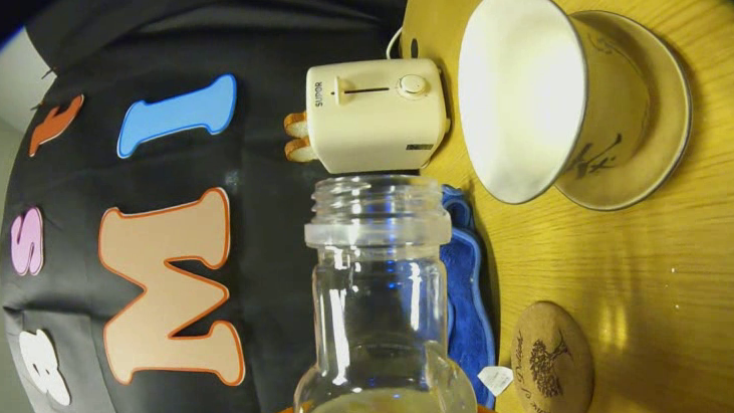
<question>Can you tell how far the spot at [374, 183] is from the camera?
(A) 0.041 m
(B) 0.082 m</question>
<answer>B</answer>
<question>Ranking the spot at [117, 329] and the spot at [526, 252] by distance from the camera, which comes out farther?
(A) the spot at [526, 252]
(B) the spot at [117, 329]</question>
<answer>B</answer>
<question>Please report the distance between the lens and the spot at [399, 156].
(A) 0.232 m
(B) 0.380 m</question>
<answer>B</answer>
